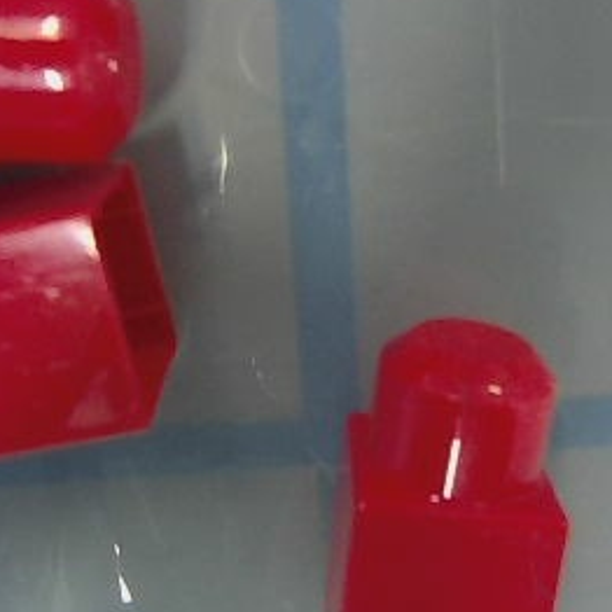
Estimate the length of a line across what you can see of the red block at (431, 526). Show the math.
True size: about 3.0 cm
Endpoints: (349, 521), (568, 535)
Apparent size = sqrt((568 - 349)^2 + (535 - 521)^2) = 219 px
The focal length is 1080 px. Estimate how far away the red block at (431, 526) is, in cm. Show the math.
Distance = focal length * true size / apparent size = 1080 * 3.0 / 219 = 14.8 cm
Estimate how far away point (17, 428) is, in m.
0.140
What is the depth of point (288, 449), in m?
0.185
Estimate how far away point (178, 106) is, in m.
0.166
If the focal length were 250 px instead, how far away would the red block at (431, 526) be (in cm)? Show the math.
Distance = focal length * true size / apparent size = 250 * 3.0 / 219 = 3.4 cm
